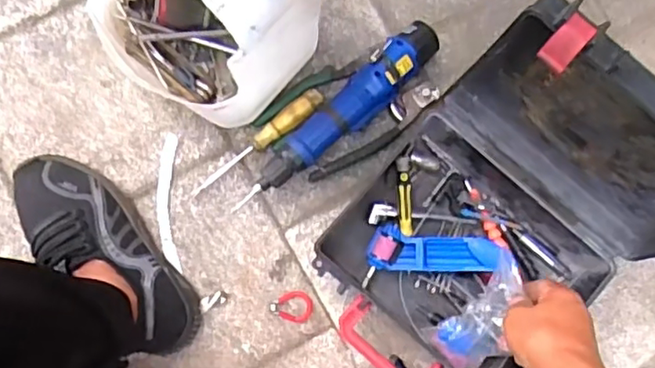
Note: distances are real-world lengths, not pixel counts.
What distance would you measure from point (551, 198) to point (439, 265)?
146mm

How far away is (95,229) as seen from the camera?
2.183 ft

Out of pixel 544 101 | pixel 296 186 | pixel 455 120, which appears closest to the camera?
pixel 544 101

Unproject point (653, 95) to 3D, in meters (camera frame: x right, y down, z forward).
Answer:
(0.262, -0.071, 0.502)

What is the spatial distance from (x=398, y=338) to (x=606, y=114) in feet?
1.157

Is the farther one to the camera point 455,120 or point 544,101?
point 455,120

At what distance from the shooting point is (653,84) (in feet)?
1.649

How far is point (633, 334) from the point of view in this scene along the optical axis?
777 mm

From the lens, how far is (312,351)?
29.33 inches

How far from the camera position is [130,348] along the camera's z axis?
0.625m

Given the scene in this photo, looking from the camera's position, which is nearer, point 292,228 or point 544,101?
point 544,101

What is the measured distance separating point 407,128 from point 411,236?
13.5 cm

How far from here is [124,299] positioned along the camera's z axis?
0.623 meters

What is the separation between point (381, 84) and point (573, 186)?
0.243 m

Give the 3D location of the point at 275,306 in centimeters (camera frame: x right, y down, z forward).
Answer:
(-6.2, 14.6, 74.7)

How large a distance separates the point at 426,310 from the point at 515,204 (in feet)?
0.542

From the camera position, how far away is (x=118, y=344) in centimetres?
60.0

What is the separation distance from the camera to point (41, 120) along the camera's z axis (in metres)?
0.742

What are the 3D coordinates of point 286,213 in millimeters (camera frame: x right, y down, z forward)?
(-50, 36, 761)

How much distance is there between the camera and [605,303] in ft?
2.555

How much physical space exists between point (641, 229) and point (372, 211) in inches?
11.54

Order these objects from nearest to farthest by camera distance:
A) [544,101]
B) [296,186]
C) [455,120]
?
[544,101] → [455,120] → [296,186]
